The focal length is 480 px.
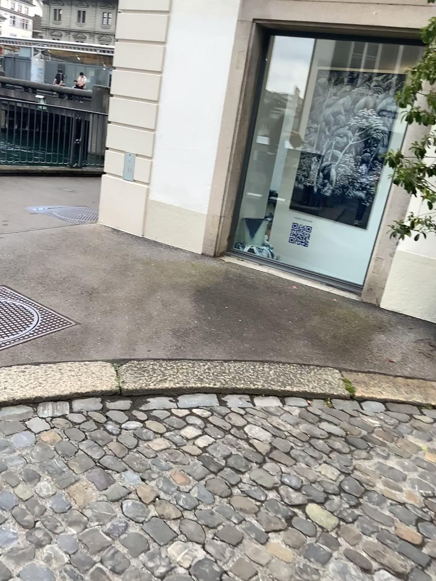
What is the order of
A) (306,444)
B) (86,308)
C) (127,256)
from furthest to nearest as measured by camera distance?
1. (127,256)
2. (86,308)
3. (306,444)

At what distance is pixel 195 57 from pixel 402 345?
3.26 metres

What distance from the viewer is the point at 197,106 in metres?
4.72

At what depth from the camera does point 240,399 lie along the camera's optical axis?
8.73 feet

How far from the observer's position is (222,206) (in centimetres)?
484

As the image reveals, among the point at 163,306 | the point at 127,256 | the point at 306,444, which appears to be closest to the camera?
the point at 306,444

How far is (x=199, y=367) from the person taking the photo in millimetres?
2895

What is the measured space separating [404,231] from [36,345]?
94.6 inches

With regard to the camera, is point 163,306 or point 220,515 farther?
point 163,306

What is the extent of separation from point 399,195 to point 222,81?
6.38 ft

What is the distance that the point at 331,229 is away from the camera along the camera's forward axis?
463 centimetres

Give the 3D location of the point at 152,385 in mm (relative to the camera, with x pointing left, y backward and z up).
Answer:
(359, -2666, -562)

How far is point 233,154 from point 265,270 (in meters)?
1.17

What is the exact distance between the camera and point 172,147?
4.95 meters

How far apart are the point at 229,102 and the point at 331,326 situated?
234cm

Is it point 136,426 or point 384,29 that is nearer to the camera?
point 136,426

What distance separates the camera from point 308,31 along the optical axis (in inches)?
165

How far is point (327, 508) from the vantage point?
1937 millimetres

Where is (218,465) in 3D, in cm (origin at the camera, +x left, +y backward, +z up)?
(0, -210, -79)

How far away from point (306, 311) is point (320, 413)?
1361 millimetres

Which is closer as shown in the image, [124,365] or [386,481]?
[386,481]

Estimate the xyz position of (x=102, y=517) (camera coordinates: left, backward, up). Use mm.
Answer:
(416, -1747, -844)

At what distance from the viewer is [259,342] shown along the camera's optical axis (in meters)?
3.27
